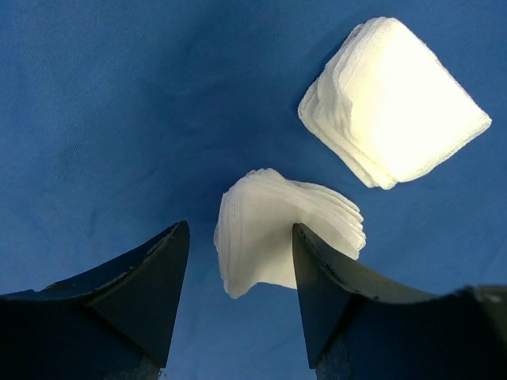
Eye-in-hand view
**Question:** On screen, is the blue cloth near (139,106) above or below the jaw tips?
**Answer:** Above.

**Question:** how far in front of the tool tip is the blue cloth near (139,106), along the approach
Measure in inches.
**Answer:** Around 1.4 inches.

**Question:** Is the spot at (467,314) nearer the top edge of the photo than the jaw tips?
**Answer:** No.

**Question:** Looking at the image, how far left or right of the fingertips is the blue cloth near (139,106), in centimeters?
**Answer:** Left: 4.6 centimeters.

